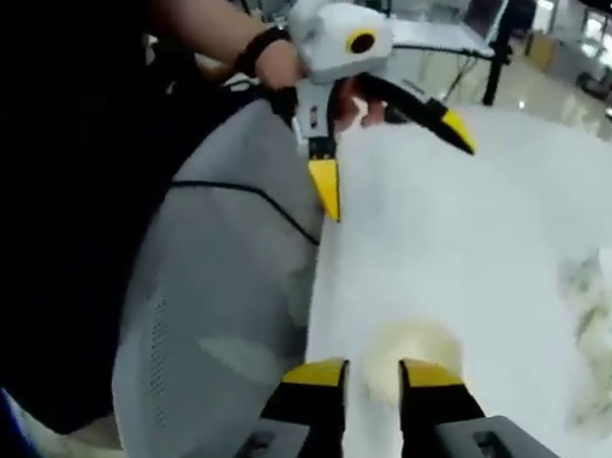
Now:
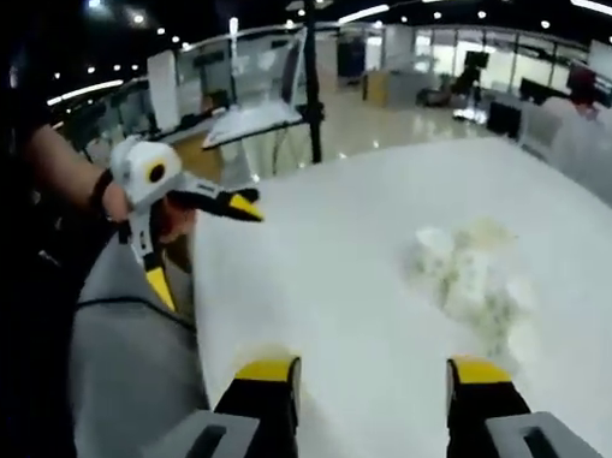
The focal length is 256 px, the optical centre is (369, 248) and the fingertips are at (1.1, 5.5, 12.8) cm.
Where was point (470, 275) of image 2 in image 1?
out of view
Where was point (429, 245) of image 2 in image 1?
[603, 268]
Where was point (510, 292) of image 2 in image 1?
out of view
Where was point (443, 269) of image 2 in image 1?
[599, 300]
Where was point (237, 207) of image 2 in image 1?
[449, 125]
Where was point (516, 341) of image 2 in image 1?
out of view
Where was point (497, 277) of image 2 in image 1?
out of view
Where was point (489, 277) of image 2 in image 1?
out of view
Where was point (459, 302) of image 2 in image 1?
[595, 341]
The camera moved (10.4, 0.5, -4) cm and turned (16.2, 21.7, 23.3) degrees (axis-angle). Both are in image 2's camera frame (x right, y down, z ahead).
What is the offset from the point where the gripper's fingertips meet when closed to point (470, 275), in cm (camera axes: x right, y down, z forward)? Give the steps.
Match in image 1: out of view, so can't triangulate
Depth by eye ≈ 31.1 cm
Right of the camera ≈ 13.0 cm
Down from the camera ≈ 3.6 cm
Offset = (right, down, depth) - fingertips = (13.0, 3.6, 31.1) - (1.1, 5.5, 12.8) = (11.9, -1.9, 18.3) cm
Between the fingers? no
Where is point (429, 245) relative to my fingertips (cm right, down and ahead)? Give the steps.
Match in image 1: (603, 268)
Lens distortion: too large to triangulate
Depth by eye ≈ 31.8 cm
Right of the camera ≈ 7.6 cm
Down from the camera ≈ -0.3 cm
Offset = (right, down, depth) - fingertips = (7.6, -0.3, 31.8) - (1.1, 5.5, 12.8) = (6.5, -5.8, 19.0) cm
Between the fingers? no
